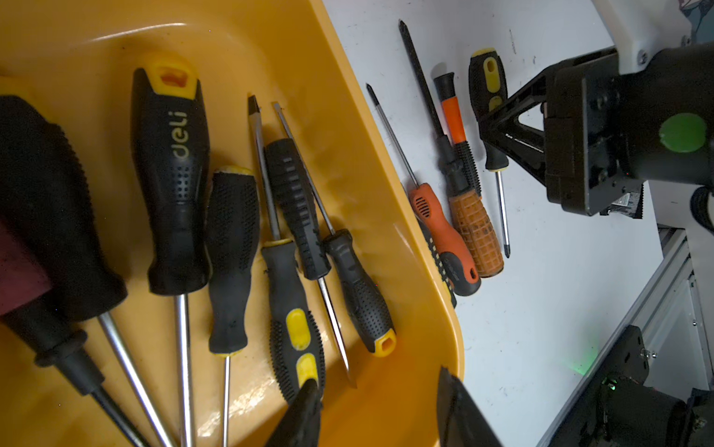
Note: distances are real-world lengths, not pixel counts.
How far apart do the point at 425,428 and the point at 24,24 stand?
234 millimetres

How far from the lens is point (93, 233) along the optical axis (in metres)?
0.132

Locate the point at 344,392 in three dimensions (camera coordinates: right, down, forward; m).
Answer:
(-0.007, 0.096, 0.196)

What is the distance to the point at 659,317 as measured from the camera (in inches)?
16.51

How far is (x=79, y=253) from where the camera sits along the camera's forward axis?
128mm

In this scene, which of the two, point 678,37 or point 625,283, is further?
point 625,283

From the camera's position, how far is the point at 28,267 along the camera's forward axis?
4.92 inches

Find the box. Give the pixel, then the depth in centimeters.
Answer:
[224,10], 15.0 centimeters

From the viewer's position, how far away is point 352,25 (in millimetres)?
200

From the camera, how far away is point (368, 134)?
0.434 ft

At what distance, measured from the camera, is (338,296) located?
0.196 m

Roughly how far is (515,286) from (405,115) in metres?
0.179

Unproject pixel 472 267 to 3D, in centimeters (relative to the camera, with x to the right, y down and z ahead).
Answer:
(8.2, 2.9, 21.9)

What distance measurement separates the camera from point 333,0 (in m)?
0.194

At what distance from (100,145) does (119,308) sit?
0.223 ft

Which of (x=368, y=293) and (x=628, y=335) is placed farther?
(x=628, y=335)

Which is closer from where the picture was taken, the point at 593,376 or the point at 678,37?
the point at 678,37

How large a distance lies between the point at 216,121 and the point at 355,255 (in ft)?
0.328
